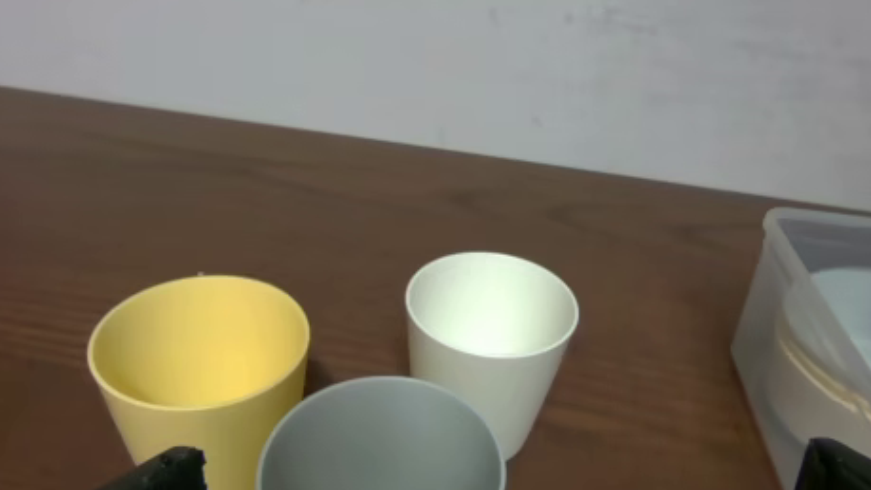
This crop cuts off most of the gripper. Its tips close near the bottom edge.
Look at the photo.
Query: Checking alignment with the yellow cup located at x=202, y=342: does the arm go left or right?
Result: left
Query: Is the gripper currently to the right of the grey cup located at x=382, y=468, so that it must move left? (Y/N)
Result: Y
Query: Estimate how much forward motion is left before the fingertips draw level with the grey cup located at x=382, y=468.
Result: 10.9 centimetres
Query: What's the approach-axis offset to the yellow cup located at x=202, y=342 from the fingertips?
Result: 15.4 centimetres
